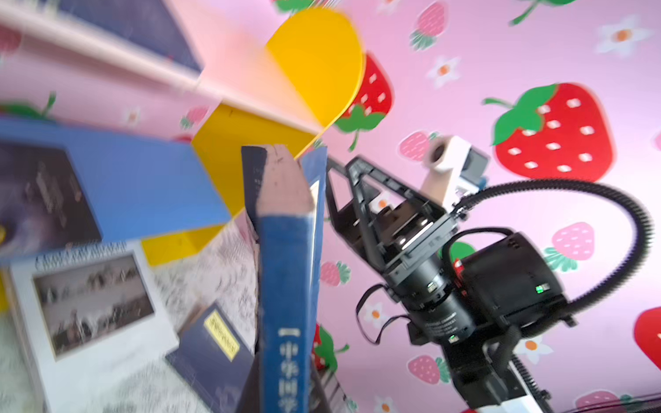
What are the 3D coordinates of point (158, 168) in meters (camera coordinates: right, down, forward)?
(-0.322, -0.065, 0.503)

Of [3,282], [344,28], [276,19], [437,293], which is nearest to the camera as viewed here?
[437,293]

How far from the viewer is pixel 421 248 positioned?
9.64 inches

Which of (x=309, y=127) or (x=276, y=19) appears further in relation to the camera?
(x=276, y=19)

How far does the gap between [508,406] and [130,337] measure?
488 millimetres

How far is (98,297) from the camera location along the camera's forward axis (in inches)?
15.54

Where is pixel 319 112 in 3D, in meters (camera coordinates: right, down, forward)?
(-0.024, -0.156, 0.522)

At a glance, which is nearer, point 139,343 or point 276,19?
point 139,343

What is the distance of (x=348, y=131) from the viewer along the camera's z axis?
0.766 metres

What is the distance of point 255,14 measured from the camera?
670mm

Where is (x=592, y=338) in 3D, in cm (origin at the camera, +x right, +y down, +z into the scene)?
(46.8, 22.4, 63.0)

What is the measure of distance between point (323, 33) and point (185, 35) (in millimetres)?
327

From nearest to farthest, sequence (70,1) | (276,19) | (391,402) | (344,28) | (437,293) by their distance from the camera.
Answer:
(70,1), (437,293), (344,28), (276,19), (391,402)

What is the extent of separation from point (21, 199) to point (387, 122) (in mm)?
680

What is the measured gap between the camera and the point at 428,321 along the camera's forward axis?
0.309 m

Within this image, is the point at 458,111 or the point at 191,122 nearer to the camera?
the point at 458,111

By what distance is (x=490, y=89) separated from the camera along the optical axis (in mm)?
652

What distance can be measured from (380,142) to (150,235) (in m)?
0.539

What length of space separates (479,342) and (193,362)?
45.2 cm

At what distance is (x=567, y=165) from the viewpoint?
61.7 centimetres

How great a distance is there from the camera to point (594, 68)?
1.951 ft

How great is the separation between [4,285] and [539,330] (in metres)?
0.621

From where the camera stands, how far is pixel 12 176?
0.288 meters
